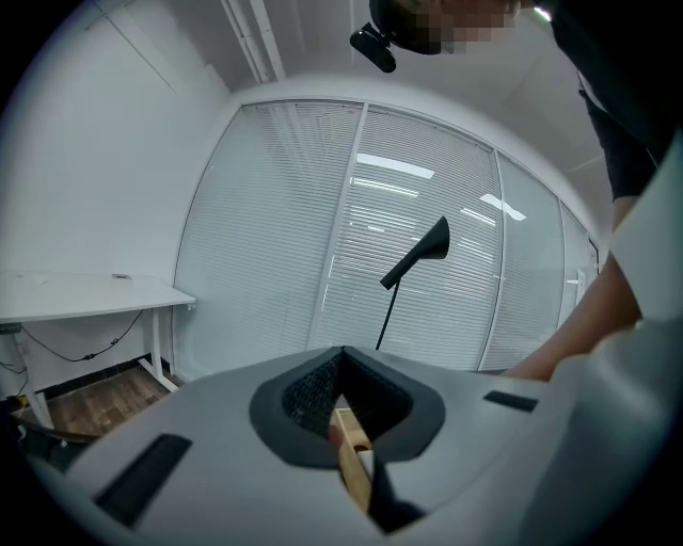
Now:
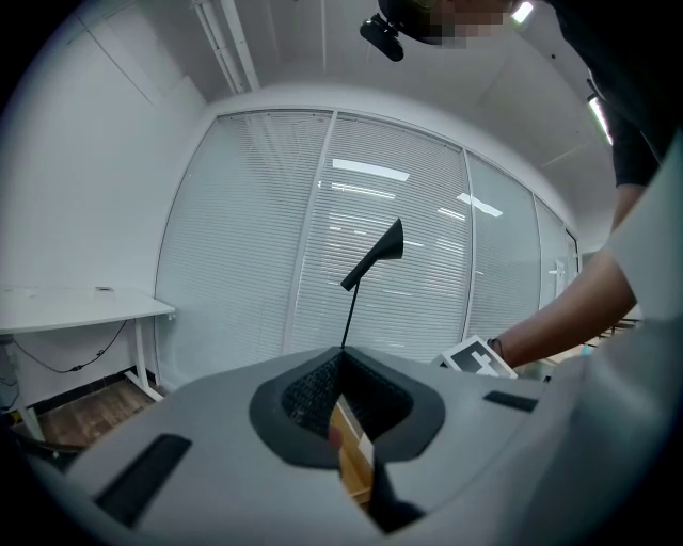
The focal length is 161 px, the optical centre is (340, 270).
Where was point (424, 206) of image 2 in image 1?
[448, 205]
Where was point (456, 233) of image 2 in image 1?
[477, 234]
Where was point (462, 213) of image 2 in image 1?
[484, 214]
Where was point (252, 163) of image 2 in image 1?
[276, 154]
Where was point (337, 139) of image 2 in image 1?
[366, 132]
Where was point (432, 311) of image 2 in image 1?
[453, 313]
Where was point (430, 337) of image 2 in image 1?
[450, 339]
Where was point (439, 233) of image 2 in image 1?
[461, 233]
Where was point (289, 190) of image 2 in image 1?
[315, 183]
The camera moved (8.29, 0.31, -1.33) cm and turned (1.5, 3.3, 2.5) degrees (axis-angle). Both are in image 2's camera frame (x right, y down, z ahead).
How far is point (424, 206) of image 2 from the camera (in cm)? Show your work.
Match in image 1: (448, 205)
Lens distortion: too large to triangulate
Estimated depth ≈ 89.5 cm
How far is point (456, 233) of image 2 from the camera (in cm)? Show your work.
Match in image 1: (477, 234)
Lens distortion: too large to triangulate
Estimated depth ≈ 89.8 cm
